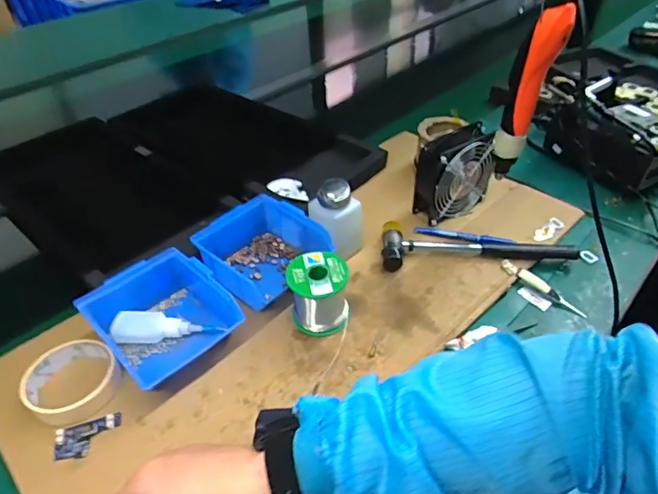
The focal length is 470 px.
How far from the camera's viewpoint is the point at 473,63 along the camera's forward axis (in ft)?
4.637

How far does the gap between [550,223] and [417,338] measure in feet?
0.916

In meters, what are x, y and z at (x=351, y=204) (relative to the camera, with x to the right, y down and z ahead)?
(0.029, -0.052, 0.579)

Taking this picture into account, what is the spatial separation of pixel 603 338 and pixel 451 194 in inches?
14.86

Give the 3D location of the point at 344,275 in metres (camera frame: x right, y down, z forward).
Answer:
(0.018, 0.032, 0.511)

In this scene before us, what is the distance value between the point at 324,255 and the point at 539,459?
31.4 cm

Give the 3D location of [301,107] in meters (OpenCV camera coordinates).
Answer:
(-0.095, -0.495, 1.679)

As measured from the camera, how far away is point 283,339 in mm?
539

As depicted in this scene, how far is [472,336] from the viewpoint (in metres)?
0.511

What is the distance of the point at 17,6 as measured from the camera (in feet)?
5.606

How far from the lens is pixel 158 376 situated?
1.535 ft

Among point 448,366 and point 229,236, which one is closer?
point 448,366

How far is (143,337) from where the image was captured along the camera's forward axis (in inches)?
20.72

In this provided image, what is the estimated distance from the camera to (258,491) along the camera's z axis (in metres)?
0.289

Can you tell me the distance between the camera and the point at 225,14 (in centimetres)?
141.9

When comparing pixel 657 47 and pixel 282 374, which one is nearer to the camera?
pixel 282 374

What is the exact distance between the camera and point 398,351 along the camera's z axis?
1.683 ft

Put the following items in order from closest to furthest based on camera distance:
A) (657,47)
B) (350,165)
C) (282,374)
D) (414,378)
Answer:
(414,378) < (282,374) < (350,165) < (657,47)

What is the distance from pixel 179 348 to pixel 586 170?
0.643 metres

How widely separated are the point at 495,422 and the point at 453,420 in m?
0.025

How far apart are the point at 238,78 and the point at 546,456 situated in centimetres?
178.0

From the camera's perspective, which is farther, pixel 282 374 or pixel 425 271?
pixel 425 271

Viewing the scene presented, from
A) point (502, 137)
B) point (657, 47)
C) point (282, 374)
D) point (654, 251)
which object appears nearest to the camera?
point (282, 374)
